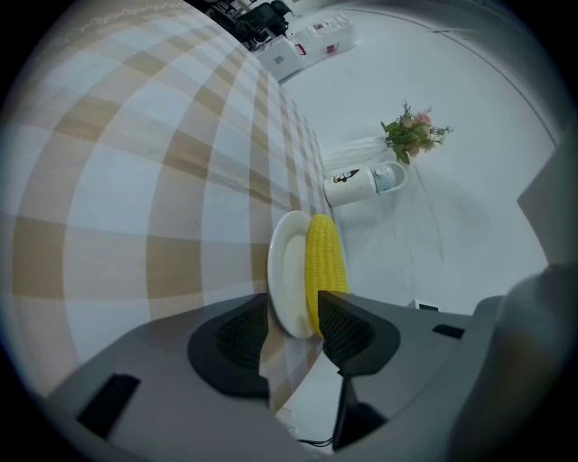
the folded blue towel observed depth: no folded blue towel in this image
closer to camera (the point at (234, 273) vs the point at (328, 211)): the point at (234, 273)
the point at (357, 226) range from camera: 44.3 centimetres
